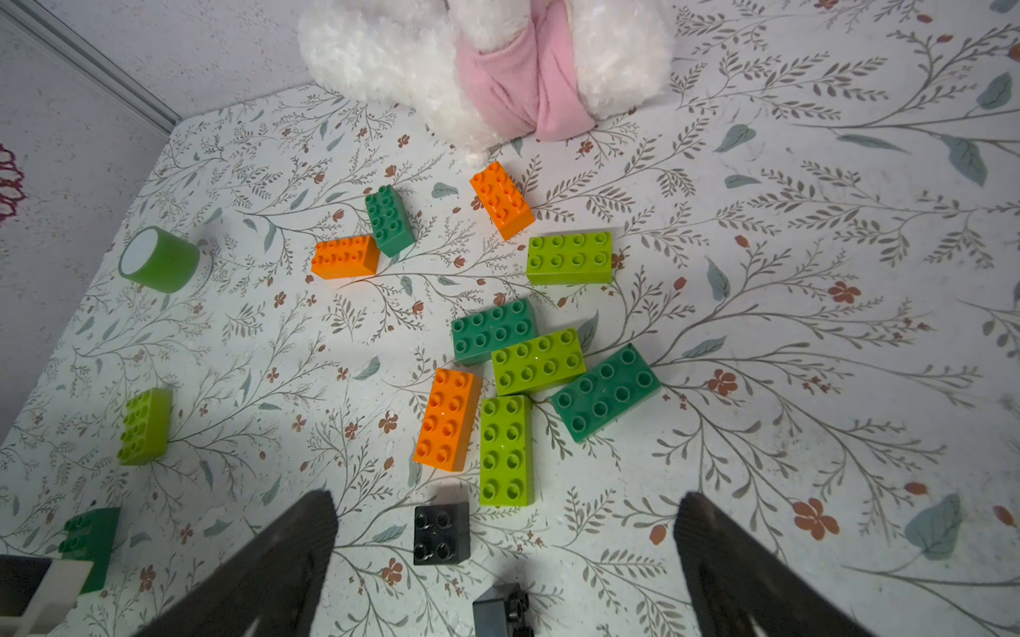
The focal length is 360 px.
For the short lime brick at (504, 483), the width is 3.4 cm.
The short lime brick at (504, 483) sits 22.9 cm from the camera.
